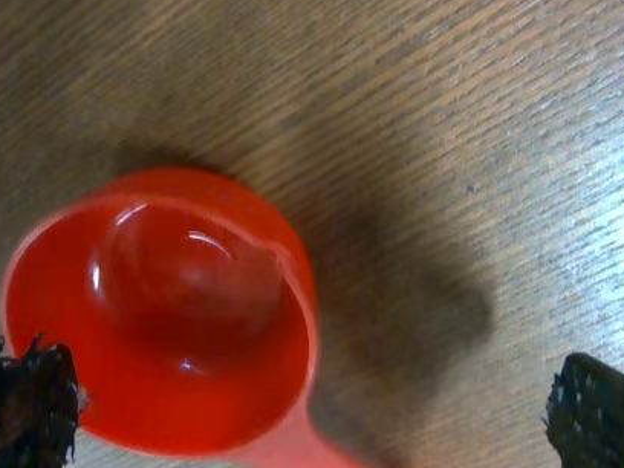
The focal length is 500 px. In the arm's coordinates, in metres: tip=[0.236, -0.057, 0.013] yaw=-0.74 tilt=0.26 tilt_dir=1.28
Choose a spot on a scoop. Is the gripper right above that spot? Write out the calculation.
Scoop: at (158, 279)
Spot straight below the gripper: (333, 316)
Error right in the picture ≈ -0.042 m
Error up in the picture ≈ 0.008 m
Picture right, in the arm's axes = (cos(yaw), sin(yaw)) = (cos(-0.74), sin(-0.74)) = (0.738, -0.674)
Picture up, in the arm's axes = (-sin(yaw), cos(yaw)) = (0.674, 0.738)
Move = error right · picture right + error up · picture up = -0.042 · (0.738, -0.674) + 0.008 · (0.674, 0.738) = (-0.026, 0.034) m
Goal = tip + move = (0.236, -0.057) + (-0.026, 0.034) = (0.210, -0.023) m
Length of the move = √((-0.026)² + 0.034²) = 0.043 m
Lined up (within 0.02 m)? 0.043 ≥ 0.02, so no
